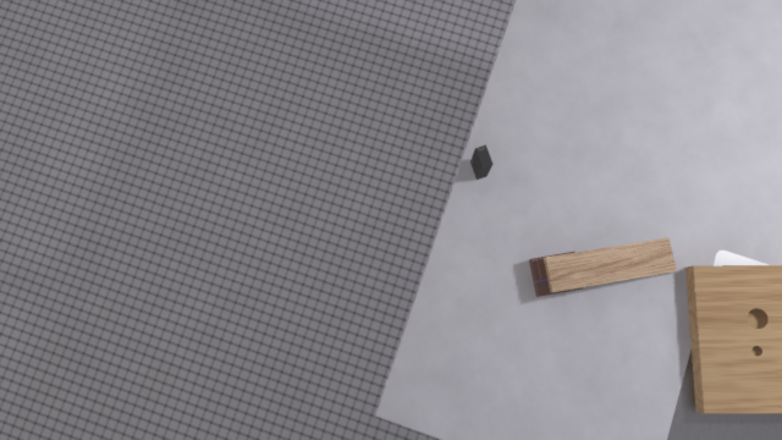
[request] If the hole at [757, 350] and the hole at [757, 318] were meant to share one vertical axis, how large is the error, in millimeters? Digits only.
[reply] 42
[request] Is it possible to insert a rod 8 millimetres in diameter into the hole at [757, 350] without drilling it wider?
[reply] Yes.
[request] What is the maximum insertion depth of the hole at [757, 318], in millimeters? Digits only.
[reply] 14
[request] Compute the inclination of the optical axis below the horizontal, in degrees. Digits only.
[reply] 81
